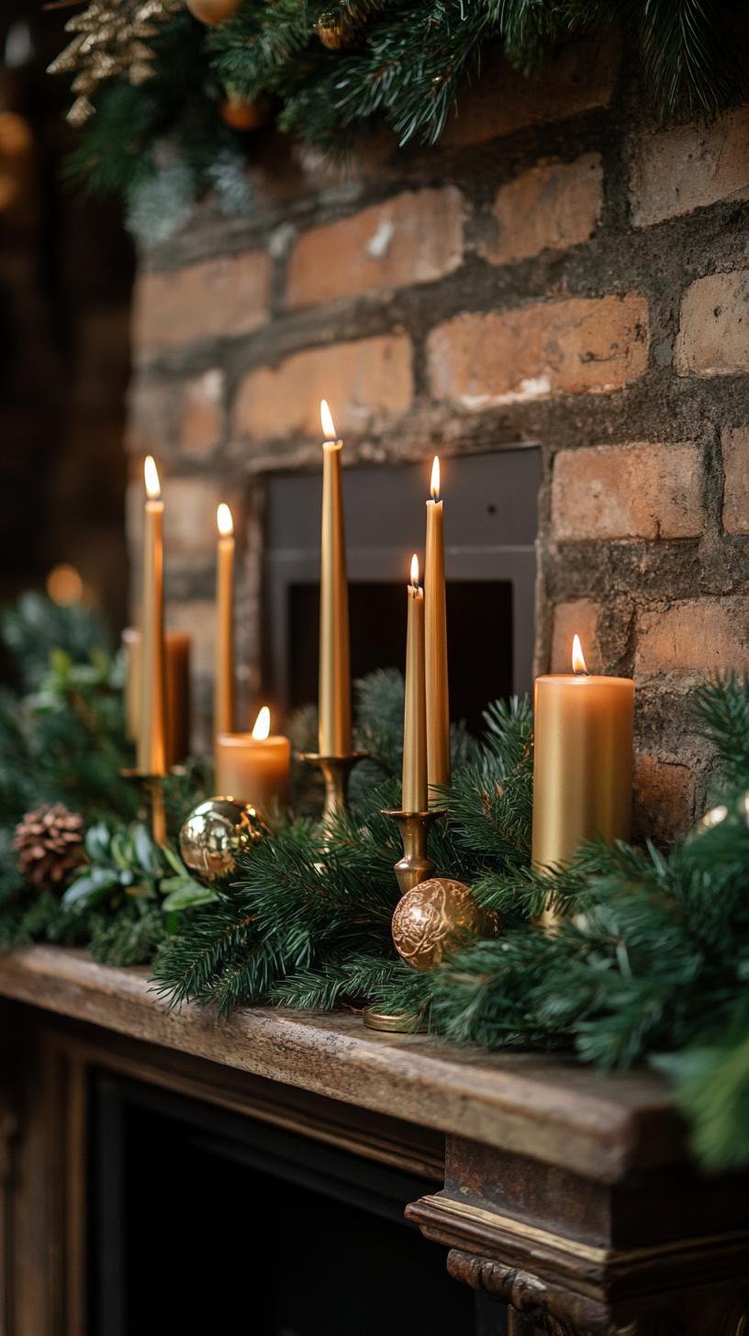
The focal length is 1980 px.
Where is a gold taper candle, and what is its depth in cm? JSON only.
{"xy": [333, 606], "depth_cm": 147.0}
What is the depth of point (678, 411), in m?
1.44
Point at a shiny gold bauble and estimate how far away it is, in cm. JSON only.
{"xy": [436, 920], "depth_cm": 130.2}
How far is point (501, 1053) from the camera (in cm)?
125.6
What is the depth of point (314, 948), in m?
1.39
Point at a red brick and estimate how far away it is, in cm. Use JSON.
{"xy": [539, 351], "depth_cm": 154.1}
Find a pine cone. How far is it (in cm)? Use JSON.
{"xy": [49, 843], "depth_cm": 165.5}
